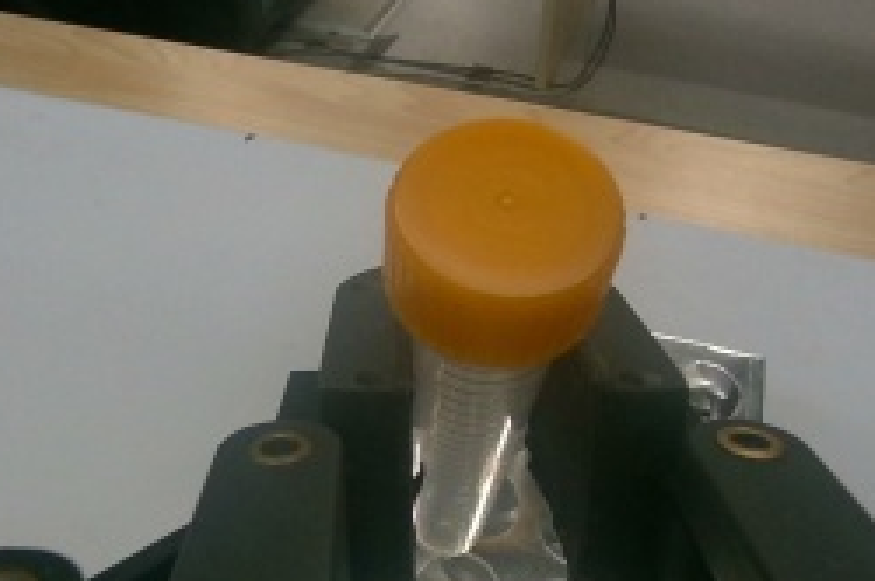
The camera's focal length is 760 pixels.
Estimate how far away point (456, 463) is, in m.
0.10
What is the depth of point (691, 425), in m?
0.07
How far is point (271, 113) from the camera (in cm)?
44.4
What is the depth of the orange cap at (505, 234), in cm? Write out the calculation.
True size: about 2.2 cm
Edge pixels: (505, 120), (505, 365)
Size in pixels = 365 - 120 = 245 px
Depth = focal length * true size / size in pixels = 760 * 2.2 / 245 = 6.8 cm
